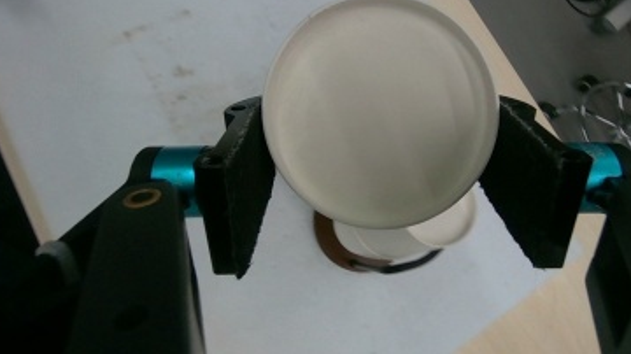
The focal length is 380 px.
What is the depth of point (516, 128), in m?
0.092
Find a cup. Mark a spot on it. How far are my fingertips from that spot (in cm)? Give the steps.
Where the fingertips would meet: pixel (375, 165), depth ≈ 11.2 cm
Cup: pixel (381, 144), depth ≈ 9.9 cm
Ahead = object depth − fingertip depth = 9.9 − 11.2 = -1.3 cm
Right of the fingertips ≈ 0.1 cm
Down from the fingertips ≈ -0.6 cm
Total distance = √(ahead² + right² + down²) = √((-1.3)² + 0.1² + (-0.6)²) = 1.4 cm
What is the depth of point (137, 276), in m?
0.053
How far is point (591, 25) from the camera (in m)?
1.442
